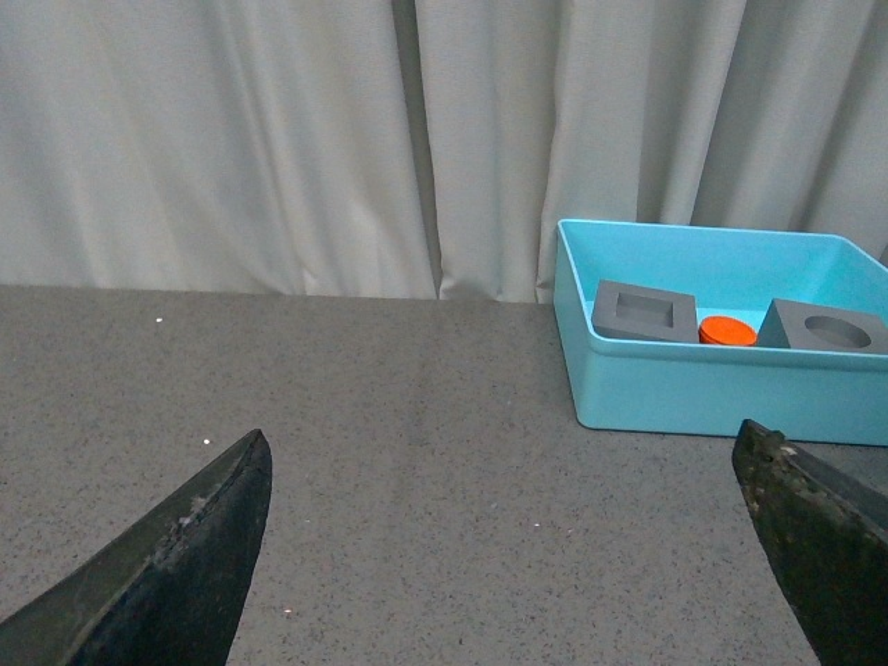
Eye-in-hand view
Am I to the right of the blue box at (630,385), meaning I should slide left? True or false? Answer: False
What's the distance from my viewpoint to the blue box at (630,385)? Answer: 17.7 in
